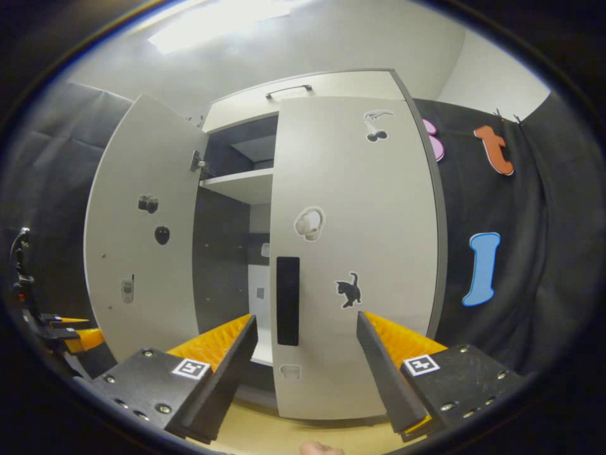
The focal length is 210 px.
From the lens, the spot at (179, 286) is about 379 millimeters away.
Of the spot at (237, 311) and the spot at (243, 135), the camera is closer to the spot at (243, 135).
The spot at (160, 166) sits 322 millimeters from the camera.
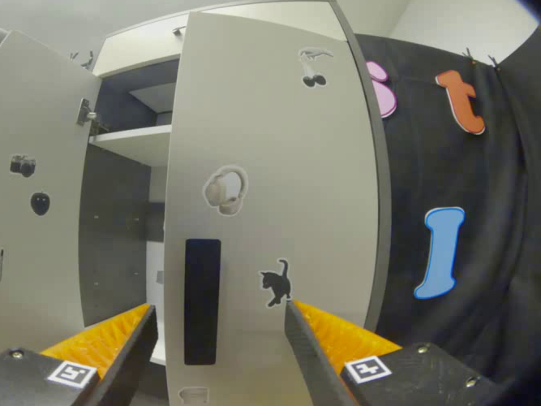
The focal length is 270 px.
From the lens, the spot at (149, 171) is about 663 millimeters away.
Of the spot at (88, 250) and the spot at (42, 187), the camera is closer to the spot at (42, 187).
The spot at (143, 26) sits 394 millimeters from the camera.
